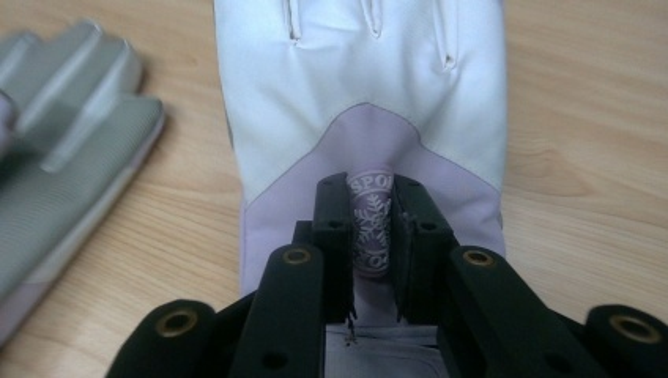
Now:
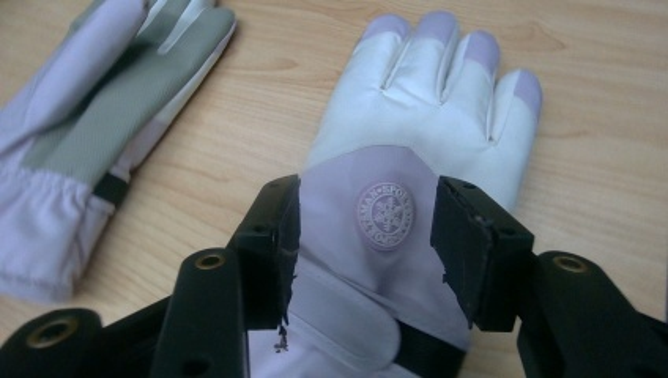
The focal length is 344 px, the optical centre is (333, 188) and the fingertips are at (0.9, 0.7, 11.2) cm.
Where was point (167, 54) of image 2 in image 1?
[57, 173]
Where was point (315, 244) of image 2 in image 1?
out of view
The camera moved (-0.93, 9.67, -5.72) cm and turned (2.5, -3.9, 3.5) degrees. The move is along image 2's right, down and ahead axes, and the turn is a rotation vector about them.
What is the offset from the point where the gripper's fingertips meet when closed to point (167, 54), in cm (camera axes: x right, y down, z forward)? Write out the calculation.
Match in image 1: (57, 173)
Lens distortion: small
Corrected for the turn = (57, 173) rotated by (-2.5, 3.9, -3.5) degrees = (94, 204)
Shift in y = 204 - 54 = 150 px
Pixels from centre = 204 - 188 = 16 px
Depth = (focal length * move down - pixels from centre * move ahead) / shift = (344 * 9.67 - 16 * (-5.72)) / 150 = (3326.48 - (-91.52)) / 150 = 3418 / 150 = 22.8 cm
Right of the camera ~ -11.1 cm
Down from the camera ~ -9.0 cm
From the fingertips = (right, down, depth) - fingertips = (-11.1, -9.0, 22.8) - (0.9, 0.7, 11.2) = (-12.0, -9.7, 11.6) cm
Between the fingers? no
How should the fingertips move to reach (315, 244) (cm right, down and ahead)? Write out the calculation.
Match in image 1: out of view, so can't triangulate
Depth ~ 14.2 cm
Right of the camera = (x - centre x) * depth / focal length = (315 - 333) * 14.2 / 344 = -0.7 cm
Down from the camera = (y - centre y) * depth / focal length = (244 - 188) * 14.2 / 344 = 2.3 cm
From the fingertips = (right, down, depth) - fingertips = (-0.7, 2.3, 14.2) - (0.9, 0.7, 11.2) = (-1.6, 1.6, 3.0) cm
Between the fingers? no
